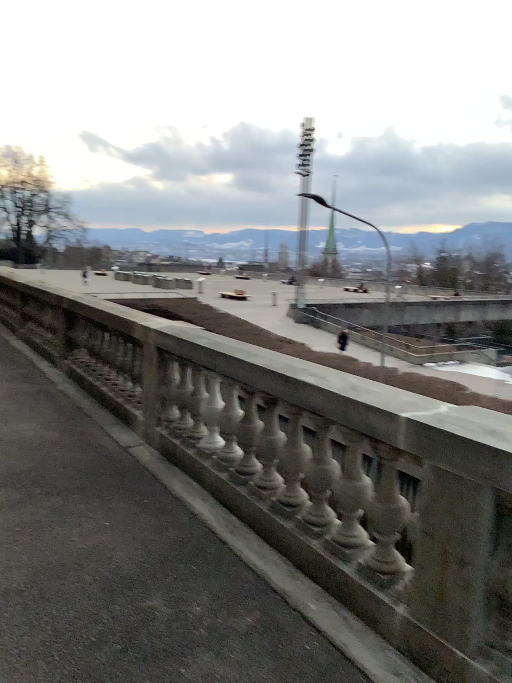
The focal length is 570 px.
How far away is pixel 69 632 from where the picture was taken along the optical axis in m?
2.49

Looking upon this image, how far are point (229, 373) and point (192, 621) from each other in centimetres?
167

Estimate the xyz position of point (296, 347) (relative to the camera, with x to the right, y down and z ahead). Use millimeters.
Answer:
(257, 80, 3551)

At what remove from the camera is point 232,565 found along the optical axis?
10.2ft

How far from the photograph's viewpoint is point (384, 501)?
2.69 meters

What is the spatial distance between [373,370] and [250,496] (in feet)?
4.06

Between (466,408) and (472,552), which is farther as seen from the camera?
(466,408)

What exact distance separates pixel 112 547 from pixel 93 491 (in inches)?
31.5

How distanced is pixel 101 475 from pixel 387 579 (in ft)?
7.70

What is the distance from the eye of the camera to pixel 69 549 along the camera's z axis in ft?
10.4

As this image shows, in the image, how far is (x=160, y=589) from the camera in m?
2.85

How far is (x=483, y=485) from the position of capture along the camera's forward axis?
210cm

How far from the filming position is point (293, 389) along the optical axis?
3180 mm

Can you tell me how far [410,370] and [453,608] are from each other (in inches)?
46.8

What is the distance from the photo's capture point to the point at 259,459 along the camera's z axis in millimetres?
3713

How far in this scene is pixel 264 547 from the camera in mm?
3328

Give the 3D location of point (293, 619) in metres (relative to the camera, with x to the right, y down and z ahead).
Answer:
(0.18, 1.36, 2.71)

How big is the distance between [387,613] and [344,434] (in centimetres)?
83

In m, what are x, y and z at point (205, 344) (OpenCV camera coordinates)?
(-0.36, 0.07, 4.09)
